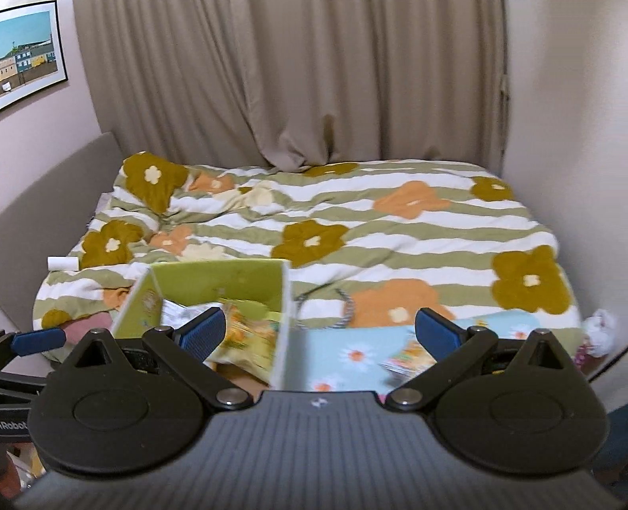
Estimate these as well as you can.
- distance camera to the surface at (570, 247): 79.0 centimetres
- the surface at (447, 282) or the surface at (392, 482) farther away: The surface at (447, 282)
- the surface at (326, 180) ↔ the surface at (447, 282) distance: 65.9 centimetres
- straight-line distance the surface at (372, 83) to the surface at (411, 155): 42.4 centimetres
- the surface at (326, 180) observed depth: 118.5 centimetres
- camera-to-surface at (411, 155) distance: 139.1 centimetres
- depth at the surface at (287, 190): 117.9 centimetres
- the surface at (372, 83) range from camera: 116.2 centimetres
